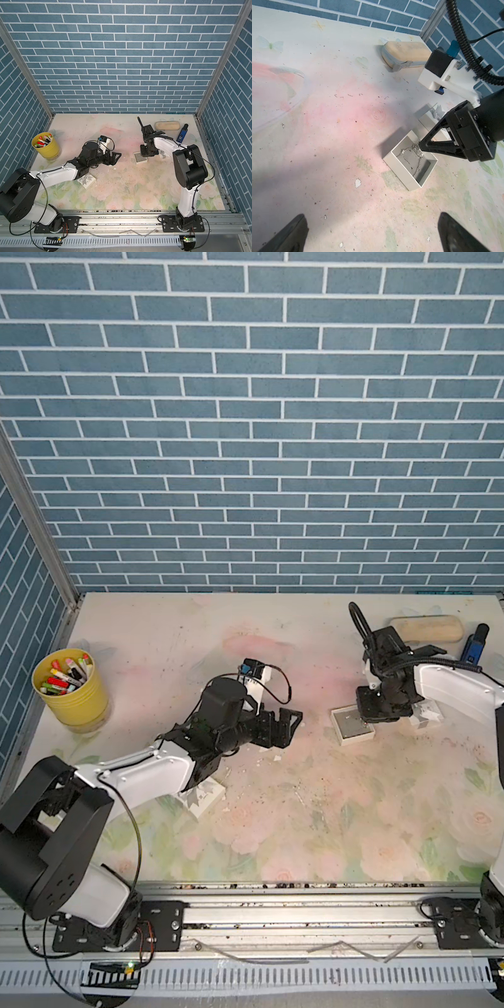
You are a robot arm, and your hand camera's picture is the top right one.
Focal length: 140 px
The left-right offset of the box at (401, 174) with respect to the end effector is 1.9 in to the right.
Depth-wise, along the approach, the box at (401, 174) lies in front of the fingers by 4.7 in.
